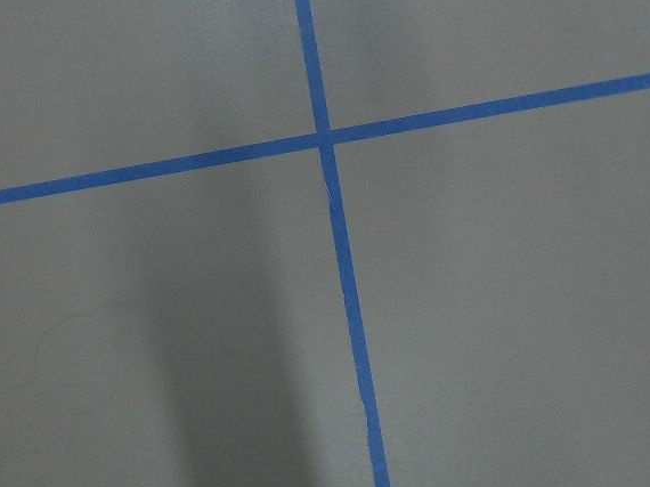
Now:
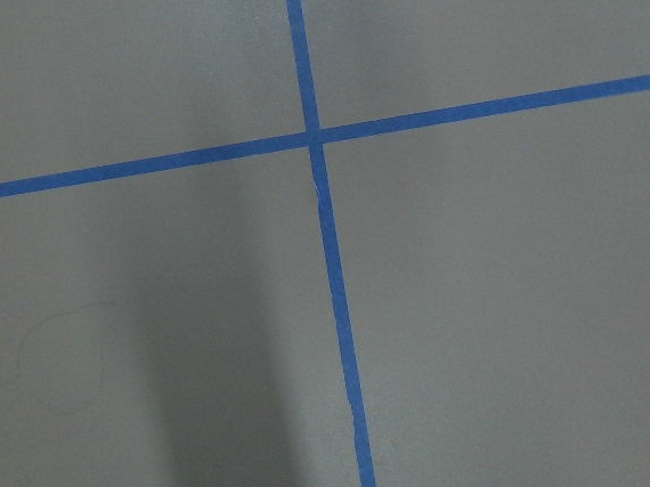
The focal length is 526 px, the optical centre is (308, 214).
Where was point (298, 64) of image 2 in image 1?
[307, 66]
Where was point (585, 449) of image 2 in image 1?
[598, 447]
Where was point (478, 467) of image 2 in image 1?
[491, 464]
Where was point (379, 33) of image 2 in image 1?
[388, 34]
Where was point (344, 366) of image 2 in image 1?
[357, 365]
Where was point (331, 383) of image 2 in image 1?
[344, 383]
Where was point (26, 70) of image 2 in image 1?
[39, 75]
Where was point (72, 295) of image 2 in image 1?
[86, 298]
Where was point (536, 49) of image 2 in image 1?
[545, 48]
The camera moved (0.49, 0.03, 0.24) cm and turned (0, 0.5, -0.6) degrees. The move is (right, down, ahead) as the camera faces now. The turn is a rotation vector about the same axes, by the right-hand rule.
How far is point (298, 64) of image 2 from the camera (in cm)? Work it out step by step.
In image 1: (307, 66)
Lens distortion: small
With the camera's turn undone = (307, 66) rotated by (0, -0.5, 0.6) degrees = (304, 66)
Parallax in x = 304 − 298 = 6 px, too small to triangulate
Depth ≈ 36.4 cm
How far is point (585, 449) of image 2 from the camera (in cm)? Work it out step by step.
In image 1: (598, 447)
Lens distortion: small
With the camera's turn undone = (598, 447) rotated by (0, -0.5, 0.6) degrees = (590, 449)
Parallax in x = 590 − 585 = 5 px, too small to triangulate
Depth ≈ 35.1 cm
